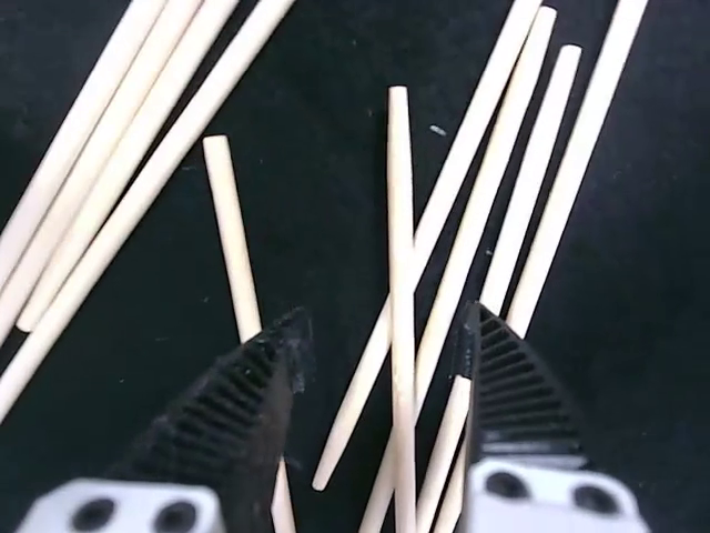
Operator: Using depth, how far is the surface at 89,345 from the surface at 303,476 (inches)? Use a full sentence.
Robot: The actual distance between the surface at 89,345 and the surface at 303,476 is close to 3 inches.
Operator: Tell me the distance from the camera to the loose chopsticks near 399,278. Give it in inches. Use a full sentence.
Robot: The range from the camera to the loose chopsticks near 399,278 is 5 inches.
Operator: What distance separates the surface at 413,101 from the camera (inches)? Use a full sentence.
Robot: The camera is separated from the surface at 413,101 by 5 inches.
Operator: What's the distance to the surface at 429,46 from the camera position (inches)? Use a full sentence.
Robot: The surface at 429,46 has a depth from the camera of 5 inches.
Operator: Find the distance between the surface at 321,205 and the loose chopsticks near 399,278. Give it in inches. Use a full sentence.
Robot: The vector from the surface at 321,205 to the loose chopsticks near 399,278 has a length of 1 inch.
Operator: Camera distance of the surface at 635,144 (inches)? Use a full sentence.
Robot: The camera is separated from the surface at 635,144 by 5 inches.
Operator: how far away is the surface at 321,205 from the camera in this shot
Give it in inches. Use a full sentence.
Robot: The camera is separated from the surface at 321,205 by 5 inches.
